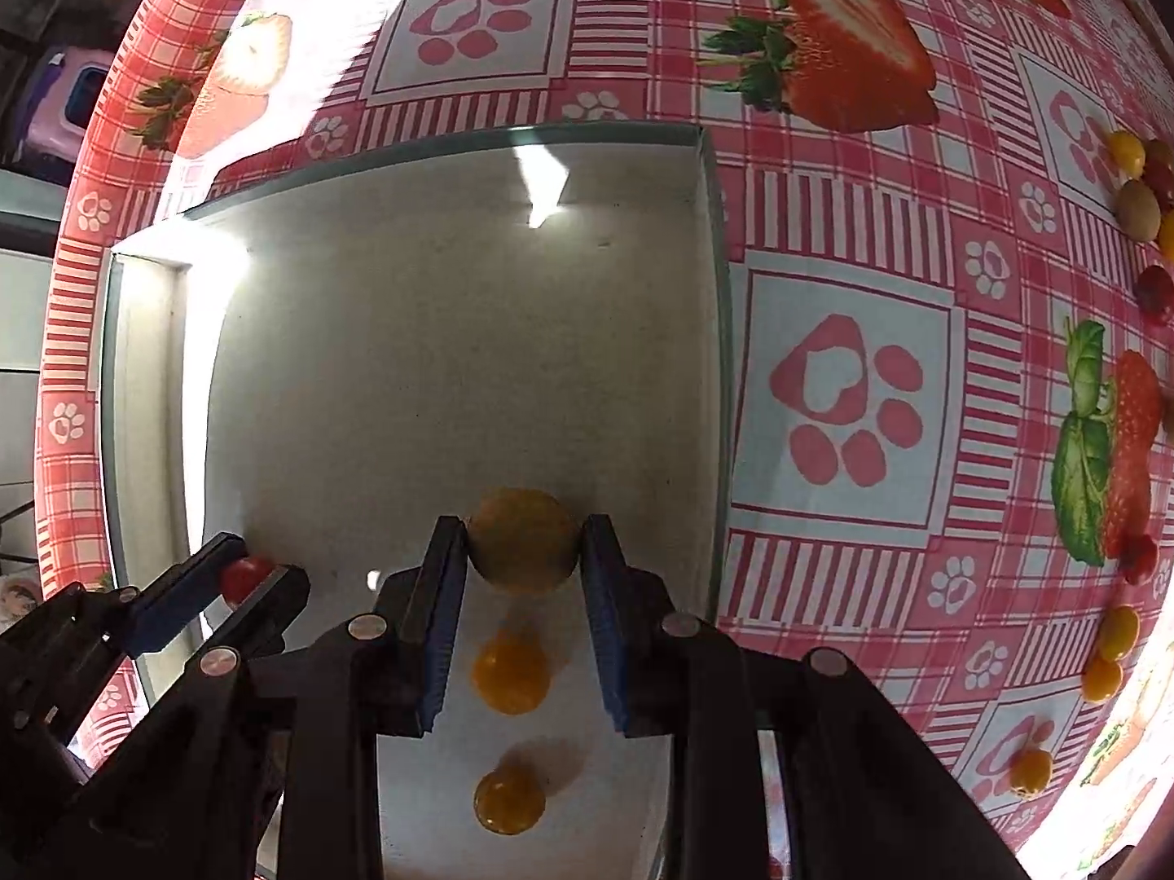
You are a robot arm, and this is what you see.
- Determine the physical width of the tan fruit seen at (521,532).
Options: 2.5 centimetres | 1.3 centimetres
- 2.5 centimetres
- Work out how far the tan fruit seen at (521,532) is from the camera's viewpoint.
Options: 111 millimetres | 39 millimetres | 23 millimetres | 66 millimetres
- 111 millimetres
